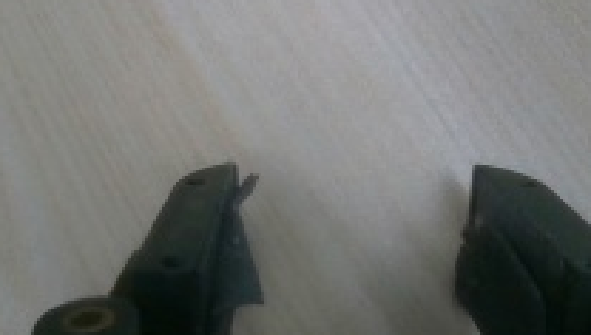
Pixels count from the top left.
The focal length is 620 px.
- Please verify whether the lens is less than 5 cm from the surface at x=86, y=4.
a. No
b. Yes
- a. No
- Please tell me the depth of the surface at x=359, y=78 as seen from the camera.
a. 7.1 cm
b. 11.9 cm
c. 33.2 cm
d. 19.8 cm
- b. 11.9 cm
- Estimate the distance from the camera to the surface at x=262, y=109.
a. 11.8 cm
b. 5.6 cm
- a. 11.8 cm
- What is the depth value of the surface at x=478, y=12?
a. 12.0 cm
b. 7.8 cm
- a. 12.0 cm
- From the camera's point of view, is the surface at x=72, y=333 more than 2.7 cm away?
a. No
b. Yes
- b. Yes
